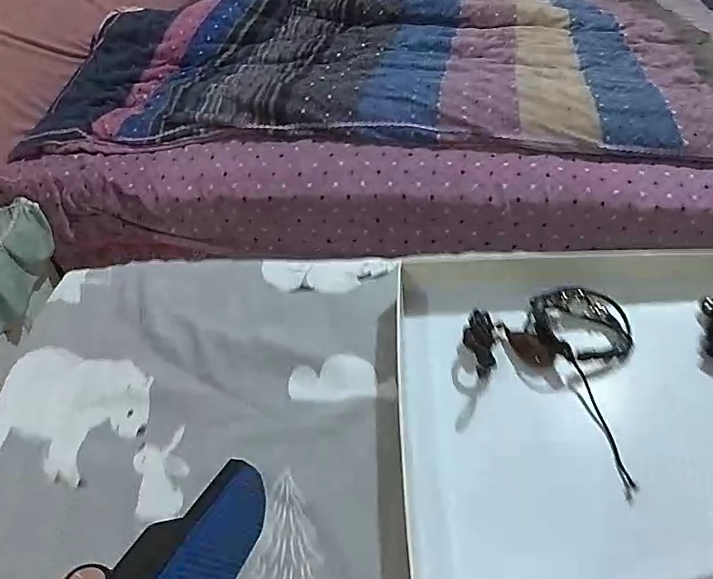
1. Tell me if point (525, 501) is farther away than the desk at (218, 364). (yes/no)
No.
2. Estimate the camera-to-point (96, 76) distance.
138.2 cm.
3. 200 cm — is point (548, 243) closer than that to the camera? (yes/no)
Yes.
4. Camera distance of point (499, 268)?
38.5 cm.
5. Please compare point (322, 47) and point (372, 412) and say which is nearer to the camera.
Point (372, 412).
